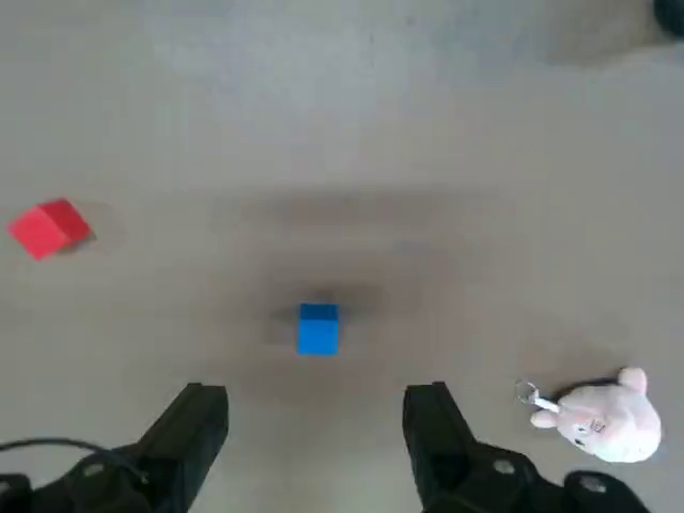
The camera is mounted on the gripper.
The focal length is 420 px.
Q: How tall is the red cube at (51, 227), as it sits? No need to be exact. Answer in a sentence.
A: It stands 4 cm high.
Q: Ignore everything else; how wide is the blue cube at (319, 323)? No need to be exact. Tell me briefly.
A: 4 cm or so.
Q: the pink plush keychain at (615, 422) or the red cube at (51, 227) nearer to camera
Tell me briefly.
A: Looks like the red cube.
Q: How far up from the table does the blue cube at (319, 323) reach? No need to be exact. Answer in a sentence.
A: Its top is 4 cm up.
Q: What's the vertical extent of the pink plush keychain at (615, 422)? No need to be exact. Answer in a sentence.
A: It's 7 cm tall.
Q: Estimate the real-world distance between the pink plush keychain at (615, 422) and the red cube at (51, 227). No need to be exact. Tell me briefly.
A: Roughly 53 cm.
